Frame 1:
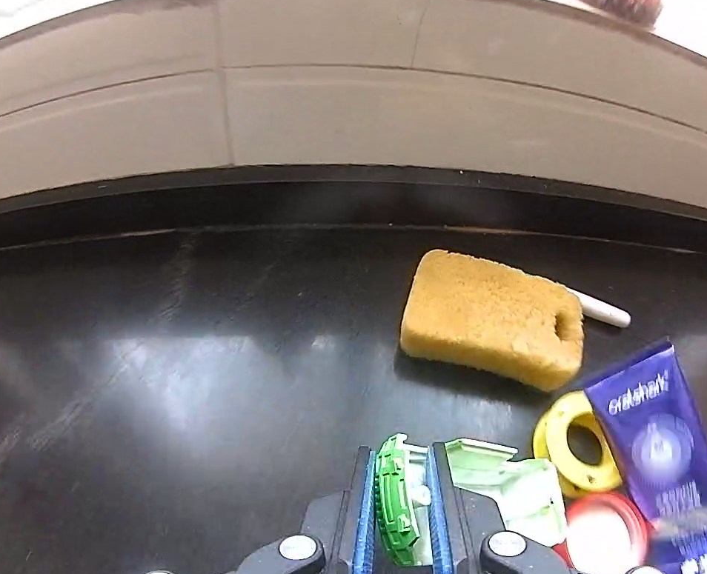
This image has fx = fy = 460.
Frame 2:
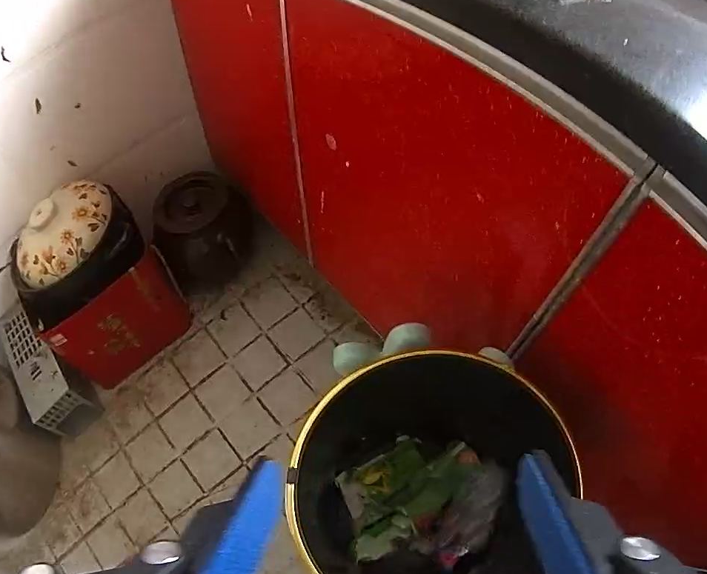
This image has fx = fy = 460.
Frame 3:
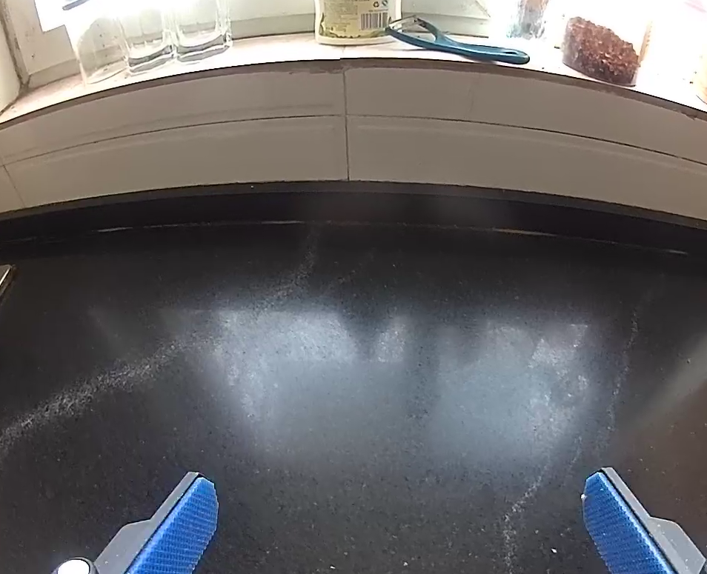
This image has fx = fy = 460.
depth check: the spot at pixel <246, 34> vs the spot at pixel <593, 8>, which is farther the spot at pixel <246, 34>
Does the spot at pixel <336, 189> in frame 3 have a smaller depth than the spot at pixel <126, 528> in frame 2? yes
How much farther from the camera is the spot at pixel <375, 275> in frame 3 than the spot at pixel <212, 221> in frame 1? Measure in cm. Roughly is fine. 8 centimetres
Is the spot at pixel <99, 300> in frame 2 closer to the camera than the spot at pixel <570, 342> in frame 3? no
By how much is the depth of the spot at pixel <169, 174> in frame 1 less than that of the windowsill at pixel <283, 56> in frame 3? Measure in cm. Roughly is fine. 5 centimetres
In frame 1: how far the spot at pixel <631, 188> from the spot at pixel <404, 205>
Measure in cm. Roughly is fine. 19 centimetres
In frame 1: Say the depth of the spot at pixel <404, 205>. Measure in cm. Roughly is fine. 32 centimetres
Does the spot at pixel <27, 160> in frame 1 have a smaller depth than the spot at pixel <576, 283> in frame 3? yes
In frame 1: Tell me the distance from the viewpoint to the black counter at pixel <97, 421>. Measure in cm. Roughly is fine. 23 centimetres
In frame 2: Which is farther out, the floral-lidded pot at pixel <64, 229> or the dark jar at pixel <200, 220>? the dark jar
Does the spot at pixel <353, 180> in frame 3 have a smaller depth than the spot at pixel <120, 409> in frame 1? no
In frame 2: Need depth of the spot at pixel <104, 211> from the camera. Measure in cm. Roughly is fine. 67 centimetres
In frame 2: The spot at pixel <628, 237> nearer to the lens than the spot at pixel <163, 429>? yes
